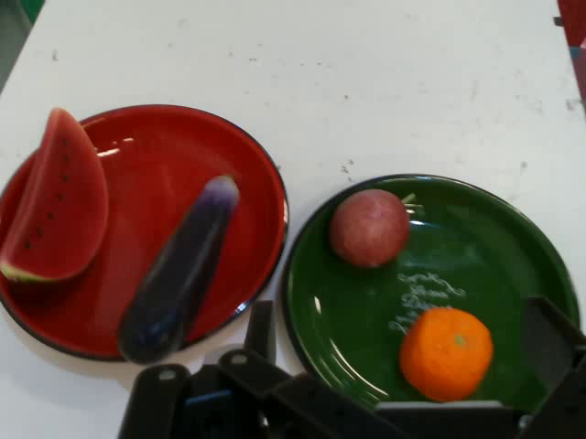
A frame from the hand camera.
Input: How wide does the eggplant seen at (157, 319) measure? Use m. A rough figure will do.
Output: Maybe 0.04 m.
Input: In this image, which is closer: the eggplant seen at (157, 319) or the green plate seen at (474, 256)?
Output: The eggplant is nearer the lens.
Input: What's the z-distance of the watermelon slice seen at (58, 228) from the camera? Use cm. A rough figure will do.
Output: That's 43 cm.
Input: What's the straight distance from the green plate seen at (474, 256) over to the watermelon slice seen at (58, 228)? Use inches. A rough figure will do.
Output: Around 13 in, point to point.
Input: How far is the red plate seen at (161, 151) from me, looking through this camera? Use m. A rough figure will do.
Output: Around 0.53 m.
